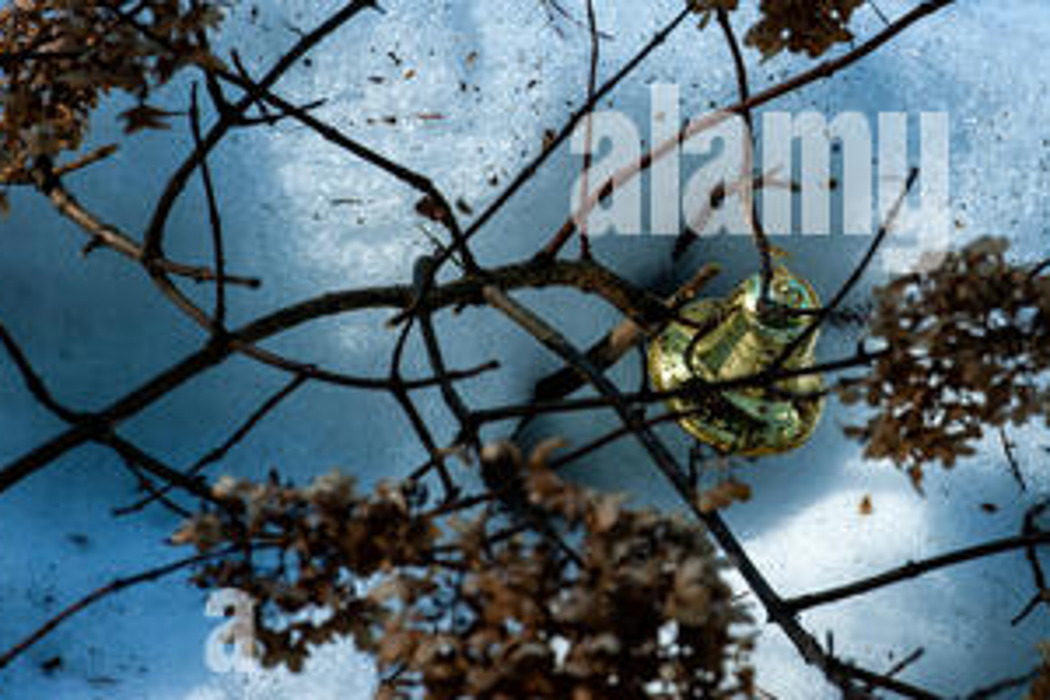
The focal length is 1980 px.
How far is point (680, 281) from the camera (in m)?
0.770
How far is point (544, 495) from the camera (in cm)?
55.1
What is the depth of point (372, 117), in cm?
74.7
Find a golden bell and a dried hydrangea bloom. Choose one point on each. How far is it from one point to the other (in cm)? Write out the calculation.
Golden bell: pixel (743, 358), depth: about 71.1 cm
Dried hydrangea bloom: pixel (967, 358), depth: about 57.8 cm
Difference across the image: about 6.7 cm
Depth difference = 71.1 - 57.8 = 13.3 cm
Total distance = sqrt(difference across the image^2 + depth difference^2) = sqrt(6.7^2 + 13.3^2) = 14.9 cm
